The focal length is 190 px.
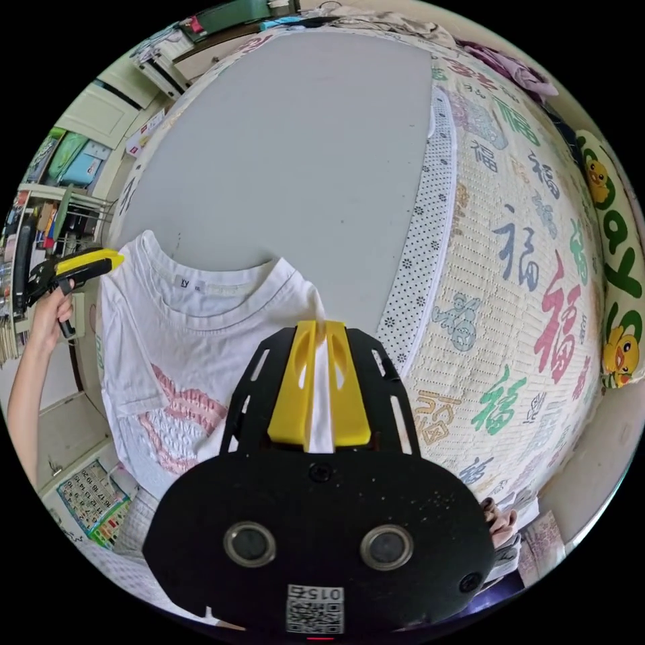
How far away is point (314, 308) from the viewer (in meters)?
0.238

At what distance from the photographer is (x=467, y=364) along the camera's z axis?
252 mm

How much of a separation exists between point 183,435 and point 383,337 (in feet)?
1.428

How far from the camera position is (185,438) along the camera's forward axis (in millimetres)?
294

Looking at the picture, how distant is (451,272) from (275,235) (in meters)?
0.260

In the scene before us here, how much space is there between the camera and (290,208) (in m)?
0.228

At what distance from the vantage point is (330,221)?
22.8 cm

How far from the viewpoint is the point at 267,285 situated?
23.7 cm

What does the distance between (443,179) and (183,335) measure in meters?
0.496

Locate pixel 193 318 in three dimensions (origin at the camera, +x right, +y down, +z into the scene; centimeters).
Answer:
(-20.6, -1.2, 25.6)

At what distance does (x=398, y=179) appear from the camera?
8.44 inches

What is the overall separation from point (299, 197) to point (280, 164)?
0.245 ft

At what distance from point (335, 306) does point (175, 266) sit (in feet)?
0.896

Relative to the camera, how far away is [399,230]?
22.5 cm

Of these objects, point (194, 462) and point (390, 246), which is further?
point (194, 462)

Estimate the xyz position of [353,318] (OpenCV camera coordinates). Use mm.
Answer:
(38, -11, 245)

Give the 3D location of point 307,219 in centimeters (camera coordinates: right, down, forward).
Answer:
(-2.2, -14.4, 22.9)

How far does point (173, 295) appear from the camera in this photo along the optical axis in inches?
9.94

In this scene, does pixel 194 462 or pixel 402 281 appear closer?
pixel 402 281

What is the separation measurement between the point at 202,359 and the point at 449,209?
0.455m

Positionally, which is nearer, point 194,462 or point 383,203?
point 383,203
